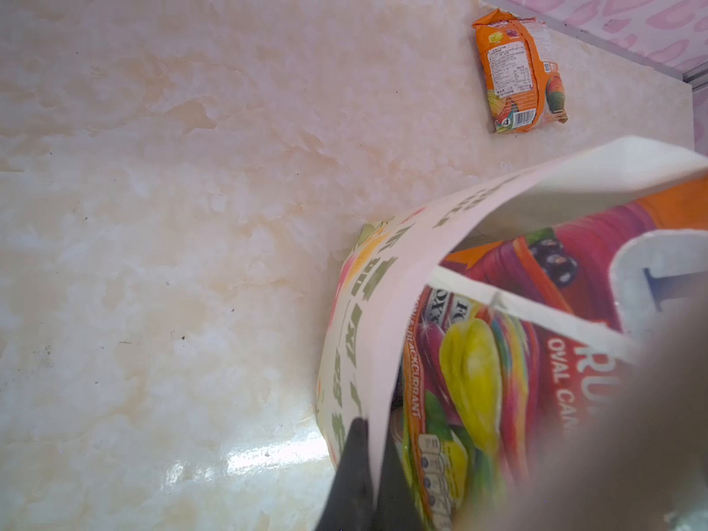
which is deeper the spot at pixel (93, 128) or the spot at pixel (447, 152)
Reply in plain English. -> The spot at pixel (447, 152) lies farther out.
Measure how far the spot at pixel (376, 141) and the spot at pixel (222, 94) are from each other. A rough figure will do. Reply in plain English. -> It's about 164 millimetres.
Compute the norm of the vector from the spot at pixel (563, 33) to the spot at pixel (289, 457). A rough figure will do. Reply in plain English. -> They're about 672 millimetres apart.
